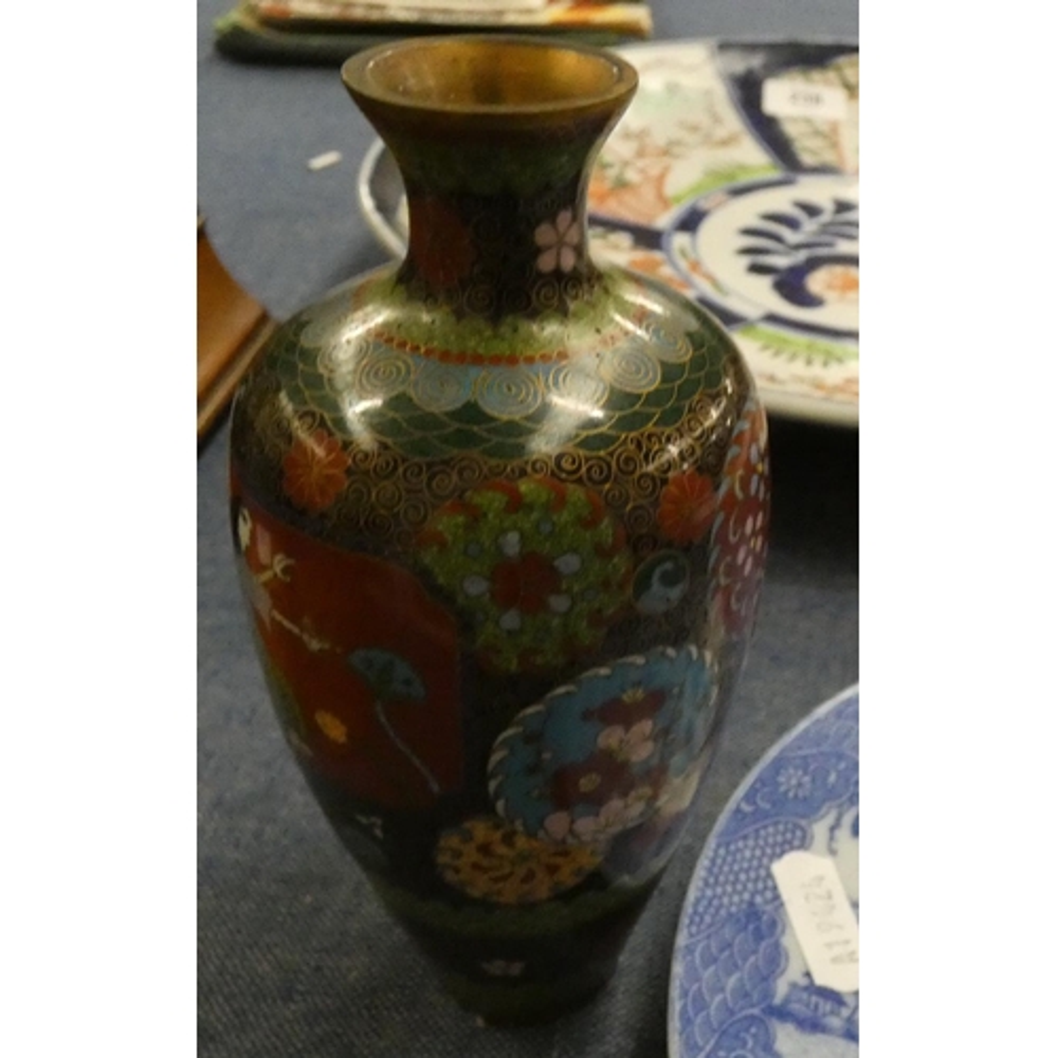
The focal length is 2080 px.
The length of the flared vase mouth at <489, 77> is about 2.0 in.
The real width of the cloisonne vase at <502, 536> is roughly 3.4 in.
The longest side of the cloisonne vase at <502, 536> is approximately 6.4 in.
